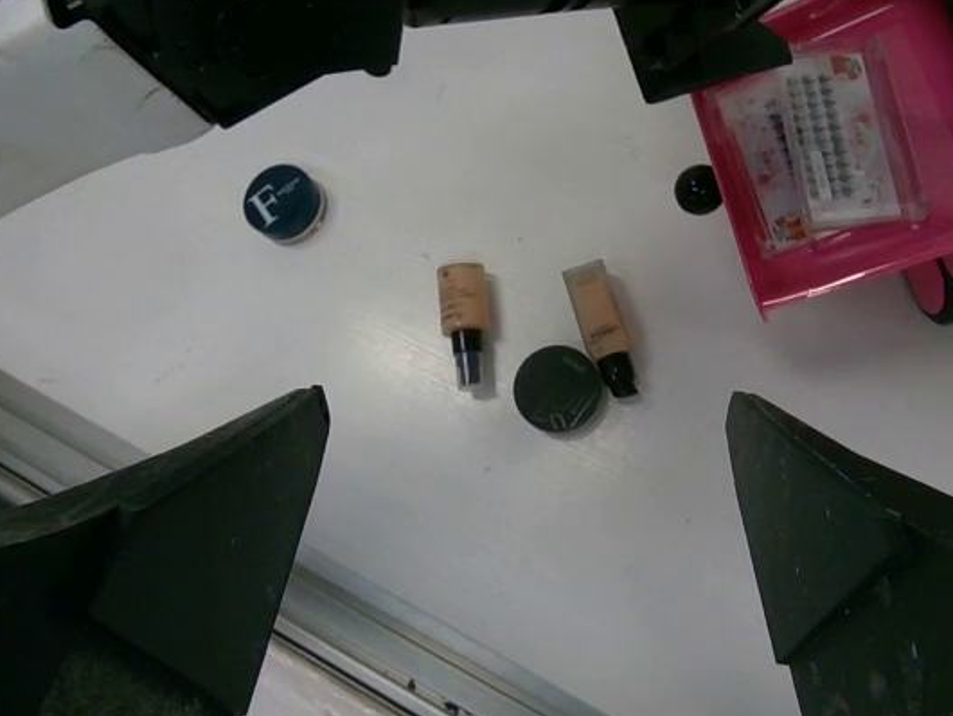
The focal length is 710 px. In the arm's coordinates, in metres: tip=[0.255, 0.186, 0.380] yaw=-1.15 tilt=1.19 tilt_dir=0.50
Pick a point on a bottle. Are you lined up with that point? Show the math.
Bottle: pixel (588, 283)
Spot straight below the gripper: (649, 505)
Offset right in the image ≈ -0.035 m
Offset up in the image ≈ 0.154 m
Image right, in the arm's axes = (cos(yaw), sin(yaw)) = (cos(-1.15), sin(-1.15)) = (0.408, -0.913)
Image up, in the arm's axes = (-sin(yaw), cos(yaw)) = (0.913, 0.408)
Move = offset right * image right + offset up * image up = -0.035 * (0.408, -0.913) + 0.154 * (0.913, 0.408) = (0.126, 0.095) m
New position = tip + move = (0.255, 0.186) + (0.126, 0.095) = (0.381, 0.281) m
Length of the move = sqrt(0.126^2 + 0.095^2) = 0.158 m
Lined up (within 0.02 m)? 0.158 >= 0.02, so no
